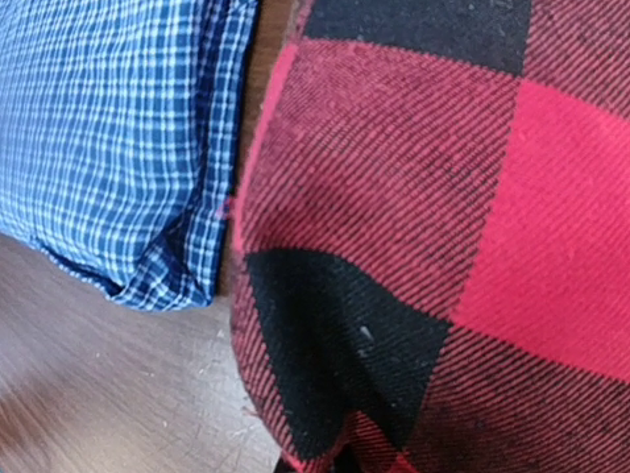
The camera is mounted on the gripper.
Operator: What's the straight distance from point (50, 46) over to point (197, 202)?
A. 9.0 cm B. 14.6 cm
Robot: A
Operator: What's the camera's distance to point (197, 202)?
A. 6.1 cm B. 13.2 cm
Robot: B
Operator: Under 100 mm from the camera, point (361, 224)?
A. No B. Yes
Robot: B
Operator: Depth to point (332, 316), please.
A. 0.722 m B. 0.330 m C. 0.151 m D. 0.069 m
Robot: D
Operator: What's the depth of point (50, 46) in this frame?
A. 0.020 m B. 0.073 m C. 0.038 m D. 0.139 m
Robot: D
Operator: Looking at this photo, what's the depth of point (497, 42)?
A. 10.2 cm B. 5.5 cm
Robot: B
